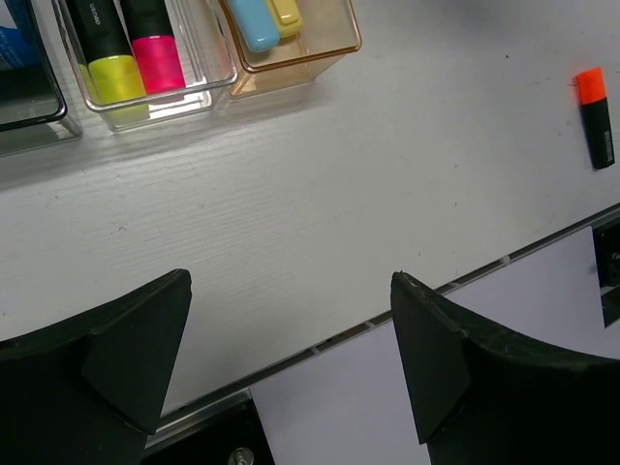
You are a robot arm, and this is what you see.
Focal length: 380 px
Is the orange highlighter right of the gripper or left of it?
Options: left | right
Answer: right
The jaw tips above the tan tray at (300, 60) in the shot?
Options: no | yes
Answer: no
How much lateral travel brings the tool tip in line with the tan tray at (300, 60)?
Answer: Right by 0.3 cm
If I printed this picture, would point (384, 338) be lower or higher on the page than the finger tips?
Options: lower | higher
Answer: lower
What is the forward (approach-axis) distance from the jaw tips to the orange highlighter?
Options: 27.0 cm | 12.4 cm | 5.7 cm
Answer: 27.0 cm
